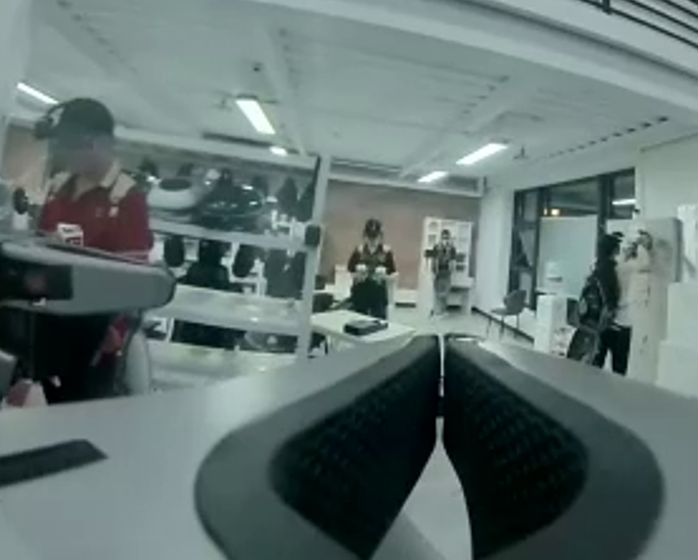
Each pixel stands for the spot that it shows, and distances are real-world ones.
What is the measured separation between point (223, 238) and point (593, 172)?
457.7cm

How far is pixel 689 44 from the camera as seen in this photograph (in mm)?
1997

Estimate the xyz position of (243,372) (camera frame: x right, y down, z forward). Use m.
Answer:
(-0.621, 0.547, 2.375)

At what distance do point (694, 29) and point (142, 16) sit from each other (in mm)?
4864

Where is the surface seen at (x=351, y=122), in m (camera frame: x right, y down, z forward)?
(-0.026, -1.968, 4.603)

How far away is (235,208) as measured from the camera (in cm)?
207.5

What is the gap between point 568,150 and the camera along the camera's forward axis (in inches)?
179.56

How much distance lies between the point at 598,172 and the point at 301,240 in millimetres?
4151

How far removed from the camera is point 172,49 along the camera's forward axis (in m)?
3.105

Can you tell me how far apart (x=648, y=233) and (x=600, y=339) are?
1.131 m

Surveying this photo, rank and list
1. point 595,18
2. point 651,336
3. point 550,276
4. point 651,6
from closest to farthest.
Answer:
1. point 595,18
2. point 651,6
3. point 651,336
4. point 550,276

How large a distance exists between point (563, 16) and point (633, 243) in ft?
7.492

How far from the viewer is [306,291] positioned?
2041 millimetres

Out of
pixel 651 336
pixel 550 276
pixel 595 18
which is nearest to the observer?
pixel 595 18

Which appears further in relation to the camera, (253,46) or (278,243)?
(253,46)

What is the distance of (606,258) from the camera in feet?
8.864

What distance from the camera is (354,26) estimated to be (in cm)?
182.9

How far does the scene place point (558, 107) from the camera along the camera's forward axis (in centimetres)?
304.2

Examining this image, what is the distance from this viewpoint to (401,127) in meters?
4.377

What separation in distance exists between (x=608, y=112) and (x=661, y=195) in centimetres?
108.0

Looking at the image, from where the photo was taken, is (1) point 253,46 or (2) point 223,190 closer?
(2) point 223,190

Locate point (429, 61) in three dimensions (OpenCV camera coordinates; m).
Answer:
(0.573, -1.659, 2.550)
